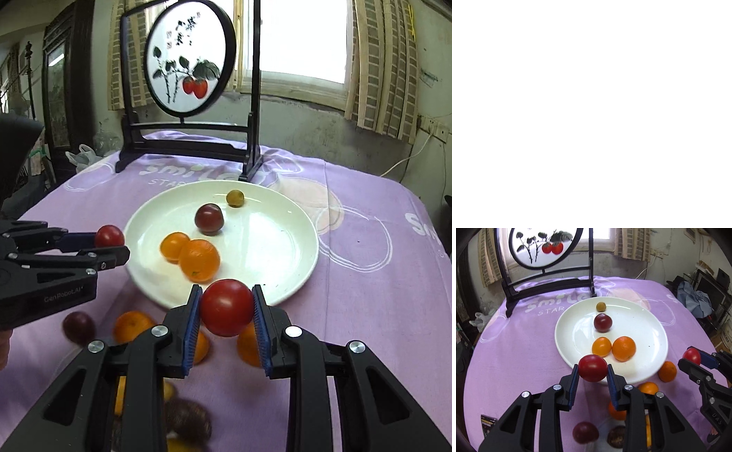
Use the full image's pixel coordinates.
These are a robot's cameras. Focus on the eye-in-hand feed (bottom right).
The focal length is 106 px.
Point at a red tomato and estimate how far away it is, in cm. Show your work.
Position in the image: (592, 368)
Opposite edges: (578, 368), (607, 368)
Apparent size = 607 - 578 = 29 px
True size ≈ 3.1 cm
Depth = focal length × true size / apparent size = 106 × 3.1 / 29 = 11.3 cm
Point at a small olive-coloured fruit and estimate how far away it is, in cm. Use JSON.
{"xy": [601, 306], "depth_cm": 28.3}
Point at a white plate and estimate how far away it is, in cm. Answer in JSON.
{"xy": [651, 324], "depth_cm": 25.1}
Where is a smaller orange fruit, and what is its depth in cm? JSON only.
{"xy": [601, 347], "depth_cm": 18.8}
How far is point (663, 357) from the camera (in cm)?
17.2
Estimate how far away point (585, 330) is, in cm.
25.1
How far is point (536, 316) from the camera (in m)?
0.287
